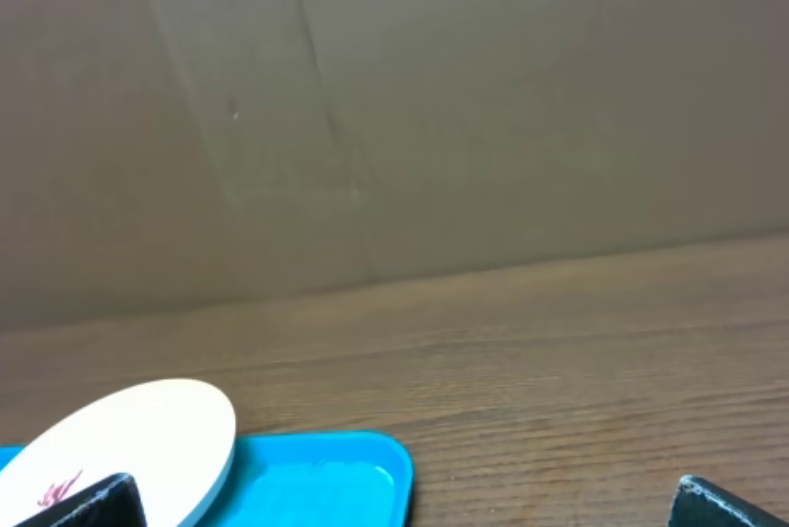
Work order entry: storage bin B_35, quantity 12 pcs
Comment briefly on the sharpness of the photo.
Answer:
Slightly soft and blurry
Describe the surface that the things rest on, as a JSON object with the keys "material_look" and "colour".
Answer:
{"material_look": "wood grain", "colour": "brown"}
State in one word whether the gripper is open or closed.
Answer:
Open
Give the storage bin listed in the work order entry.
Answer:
B_35
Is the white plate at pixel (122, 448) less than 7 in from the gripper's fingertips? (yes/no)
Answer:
No.
